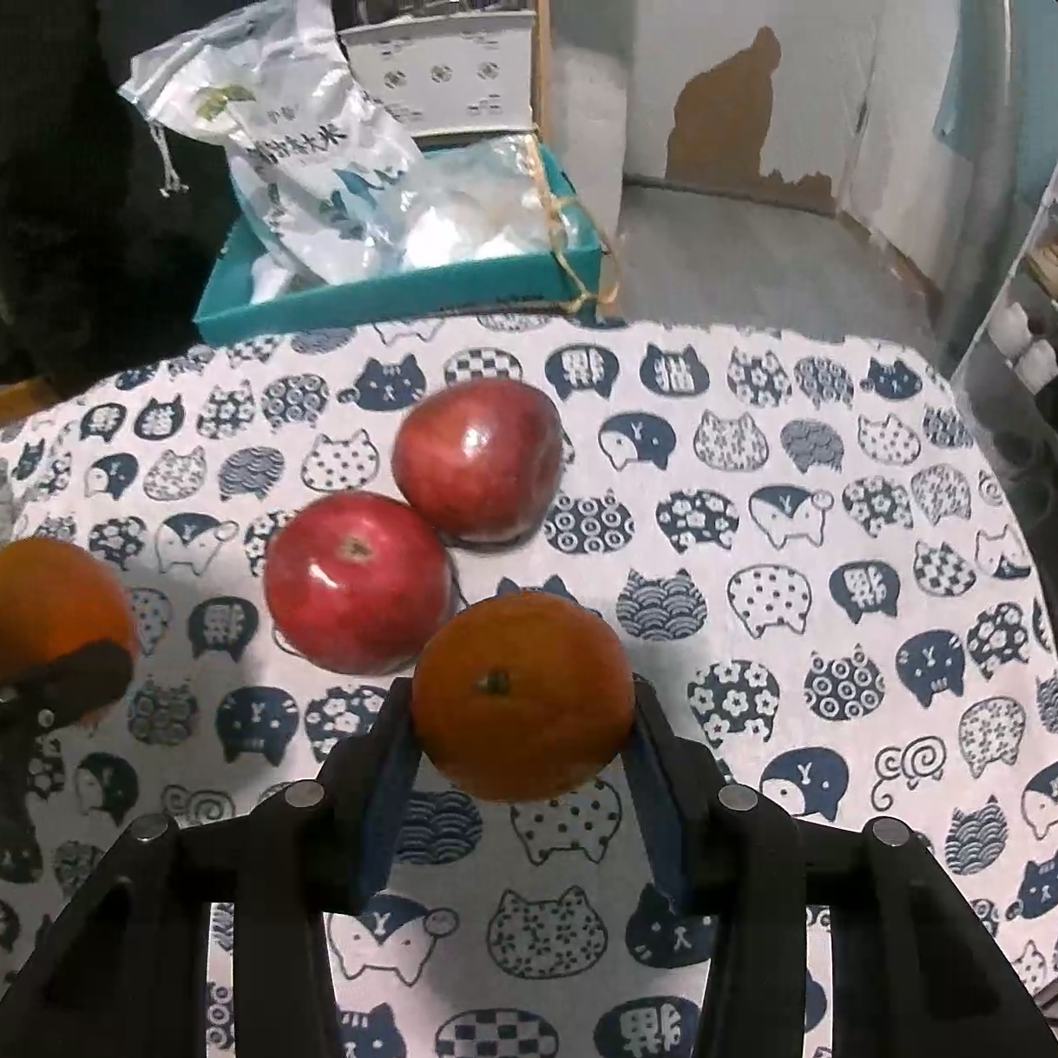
- Which side of the image would the teal box at pixel (525, 279) move toward on its way to the red fruit at pixel (357, 577), the left or the right?
= left
- When the red fruit at pixel (357, 577) is moved to the small orange at pixel (525, 687), does it go right or left in the photo?
= right
- Which direction on screen, down or up, brings the red fruit at pixel (357, 577) to the teal box at pixel (525, 279)?
= up
- width of the small orange at pixel (525, 687) less than 0.02 m?
= No
- To put the small orange at pixel (525, 687) at the teal box at pixel (525, 279), which way in the frame must it move? Answer with up or down.
= up
- Quick one: is the teal box at pixel (525, 279) farther from the lens than the small orange at pixel (525, 687), or closer?
= farther
